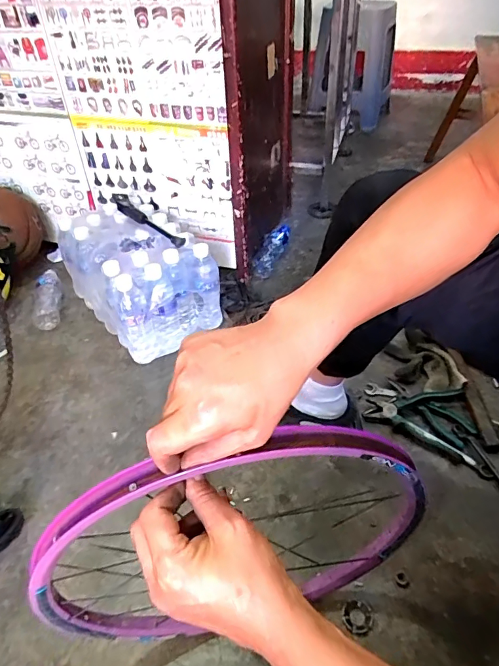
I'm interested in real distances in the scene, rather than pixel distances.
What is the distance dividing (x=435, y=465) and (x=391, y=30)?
6.127 ft

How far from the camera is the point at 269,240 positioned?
4.159 ft

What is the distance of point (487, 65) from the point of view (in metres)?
1.363

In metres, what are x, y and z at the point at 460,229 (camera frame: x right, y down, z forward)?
(0.172, -0.085, 0.363)

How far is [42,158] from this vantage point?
1169mm

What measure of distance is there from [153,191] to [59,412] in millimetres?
587

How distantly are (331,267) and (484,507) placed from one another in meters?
0.598

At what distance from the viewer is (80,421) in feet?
2.920

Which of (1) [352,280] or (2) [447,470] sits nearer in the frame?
(1) [352,280]

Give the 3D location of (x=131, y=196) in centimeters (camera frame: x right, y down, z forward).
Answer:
(-30.5, -35.1, 114.8)

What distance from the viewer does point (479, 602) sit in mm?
629

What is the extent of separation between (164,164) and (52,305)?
449 mm

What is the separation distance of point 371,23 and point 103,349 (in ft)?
5.484

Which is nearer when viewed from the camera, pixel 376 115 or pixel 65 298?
pixel 65 298

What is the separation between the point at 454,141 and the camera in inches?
66.55

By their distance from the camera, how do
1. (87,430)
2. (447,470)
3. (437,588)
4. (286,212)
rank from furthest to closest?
1. (286,212)
2. (87,430)
3. (447,470)
4. (437,588)

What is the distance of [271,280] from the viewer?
1227 mm

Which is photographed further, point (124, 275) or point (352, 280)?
point (124, 275)

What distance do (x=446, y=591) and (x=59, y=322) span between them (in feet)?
3.212

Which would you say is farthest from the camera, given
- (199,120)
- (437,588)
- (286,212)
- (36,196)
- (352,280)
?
(286,212)

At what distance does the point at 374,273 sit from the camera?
1.126 feet

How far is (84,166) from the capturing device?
1.144m

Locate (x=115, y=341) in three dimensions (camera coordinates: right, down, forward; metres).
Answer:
(-0.319, 0.020, 1.061)
